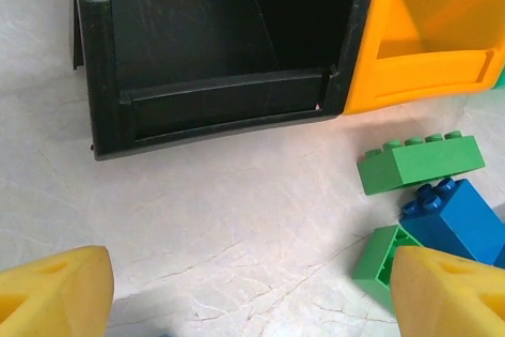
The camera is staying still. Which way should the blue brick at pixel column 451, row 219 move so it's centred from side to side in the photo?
left
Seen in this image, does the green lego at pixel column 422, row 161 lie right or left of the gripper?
right
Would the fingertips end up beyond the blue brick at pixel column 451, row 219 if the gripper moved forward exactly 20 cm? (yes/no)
yes
